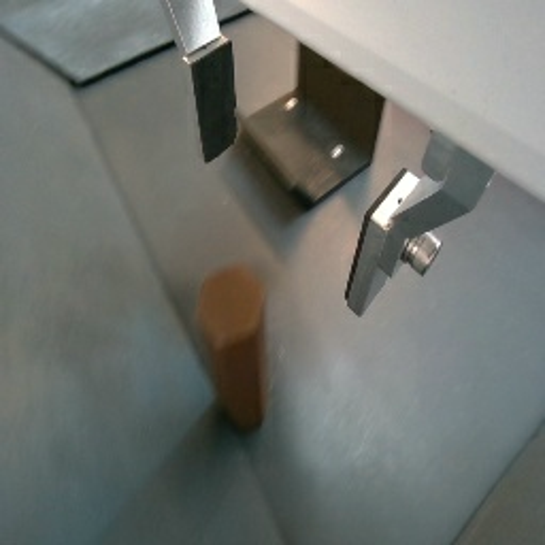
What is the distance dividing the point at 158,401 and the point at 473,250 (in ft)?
0.883

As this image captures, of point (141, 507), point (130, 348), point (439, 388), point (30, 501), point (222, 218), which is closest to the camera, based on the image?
point (30, 501)

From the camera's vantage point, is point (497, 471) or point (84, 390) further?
point (497, 471)

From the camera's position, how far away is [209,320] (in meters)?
0.148

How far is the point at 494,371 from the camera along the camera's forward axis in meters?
0.237

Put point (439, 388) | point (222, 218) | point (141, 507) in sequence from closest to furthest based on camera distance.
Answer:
point (141, 507)
point (439, 388)
point (222, 218)

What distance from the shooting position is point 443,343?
0.248m

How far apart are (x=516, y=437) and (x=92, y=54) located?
52.2cm

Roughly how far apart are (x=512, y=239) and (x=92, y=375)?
0.336 metres

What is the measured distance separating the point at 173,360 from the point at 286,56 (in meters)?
0.344

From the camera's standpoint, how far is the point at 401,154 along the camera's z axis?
1.124 ft

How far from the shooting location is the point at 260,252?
11.50 inches

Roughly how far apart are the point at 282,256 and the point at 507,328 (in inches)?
7.11

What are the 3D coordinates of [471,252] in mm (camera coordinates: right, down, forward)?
(177, -13, 285)

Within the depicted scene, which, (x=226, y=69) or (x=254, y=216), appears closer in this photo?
(x=226, y=69)

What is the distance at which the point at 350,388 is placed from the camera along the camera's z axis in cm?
23.6

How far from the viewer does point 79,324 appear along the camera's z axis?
195mm

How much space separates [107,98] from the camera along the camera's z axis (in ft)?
1.329

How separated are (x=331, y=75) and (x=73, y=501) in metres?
0.328

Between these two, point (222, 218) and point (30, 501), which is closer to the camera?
point (30, 501)

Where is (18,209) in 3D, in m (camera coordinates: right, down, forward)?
(-0.169, -0.032, 0.224)

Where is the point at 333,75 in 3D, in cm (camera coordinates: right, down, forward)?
(6.6, -14.7, 32.9)

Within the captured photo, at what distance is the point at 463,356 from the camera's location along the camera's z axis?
243 mm
